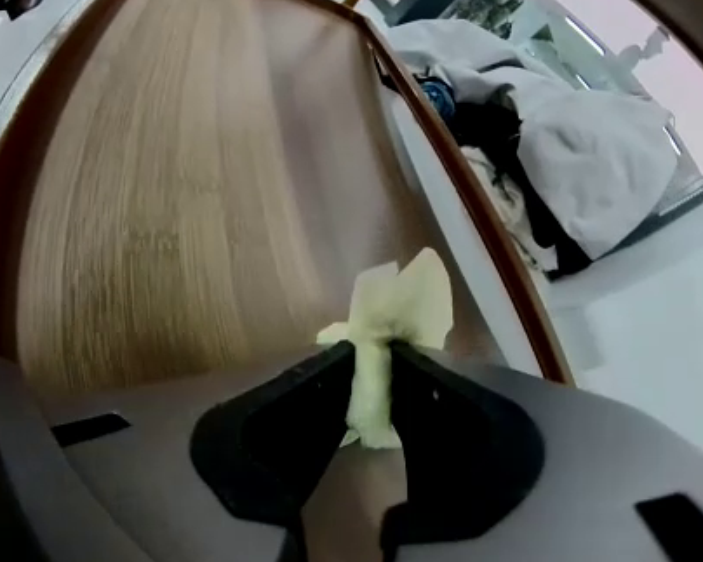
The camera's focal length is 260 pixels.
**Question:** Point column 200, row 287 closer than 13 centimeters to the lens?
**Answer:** Yes.

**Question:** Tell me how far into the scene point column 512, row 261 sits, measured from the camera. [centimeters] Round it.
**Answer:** Approximately 19 centimeters.

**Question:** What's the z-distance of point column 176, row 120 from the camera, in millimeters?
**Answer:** Approximately 103 millimeters.

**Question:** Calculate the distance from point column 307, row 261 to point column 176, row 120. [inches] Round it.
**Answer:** Approximately 4 inches.

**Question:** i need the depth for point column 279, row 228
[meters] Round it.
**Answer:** Approximately 0.12 meters.

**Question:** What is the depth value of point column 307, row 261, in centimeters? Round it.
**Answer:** Approximately 13 centimeters.

